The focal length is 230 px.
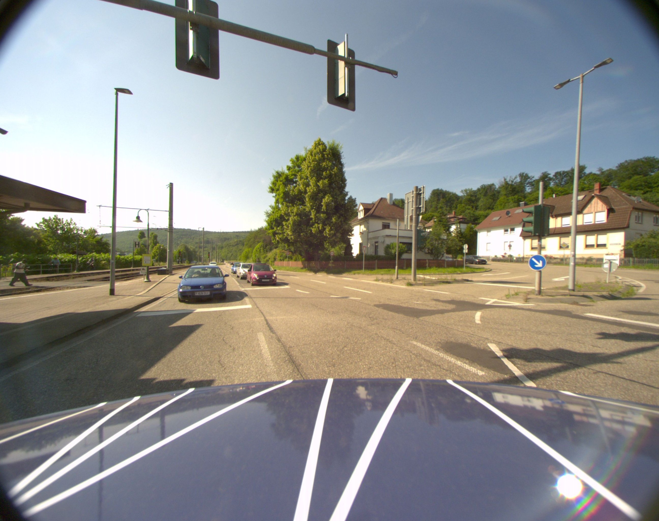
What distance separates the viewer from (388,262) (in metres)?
26.7

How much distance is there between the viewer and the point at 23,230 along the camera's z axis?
91.4 ft

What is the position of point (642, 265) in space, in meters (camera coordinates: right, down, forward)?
(35.58, 0.30, 26.46)

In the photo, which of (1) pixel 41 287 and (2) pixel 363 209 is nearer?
(1) pixel 41 287

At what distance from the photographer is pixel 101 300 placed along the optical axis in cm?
988

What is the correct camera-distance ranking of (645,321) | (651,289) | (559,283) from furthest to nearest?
(559,283)
(651,289)
(645,321)

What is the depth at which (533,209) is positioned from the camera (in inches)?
1642

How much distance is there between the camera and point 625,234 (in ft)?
96.4

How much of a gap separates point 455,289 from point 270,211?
25.9m

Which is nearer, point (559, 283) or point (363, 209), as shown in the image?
point (559, 283)

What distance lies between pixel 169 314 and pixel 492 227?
53.2 meters

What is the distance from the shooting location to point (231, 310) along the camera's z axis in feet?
26.2

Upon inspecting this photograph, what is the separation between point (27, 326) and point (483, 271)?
31204 mm

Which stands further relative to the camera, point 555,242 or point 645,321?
point 555,242

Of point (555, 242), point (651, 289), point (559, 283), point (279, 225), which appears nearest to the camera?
point (651, 289)

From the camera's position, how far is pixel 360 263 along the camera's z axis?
90.4 ft

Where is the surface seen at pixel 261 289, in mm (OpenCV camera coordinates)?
(-4178, 1591, 13871)

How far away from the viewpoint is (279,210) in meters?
31.9

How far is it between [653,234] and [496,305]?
3798cm

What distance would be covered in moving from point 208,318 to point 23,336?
3655mm

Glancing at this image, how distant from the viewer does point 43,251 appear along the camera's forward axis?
30053 mm

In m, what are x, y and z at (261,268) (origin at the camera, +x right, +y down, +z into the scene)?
(-4.78, 0.34, 16.08)

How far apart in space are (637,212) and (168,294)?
5210cm
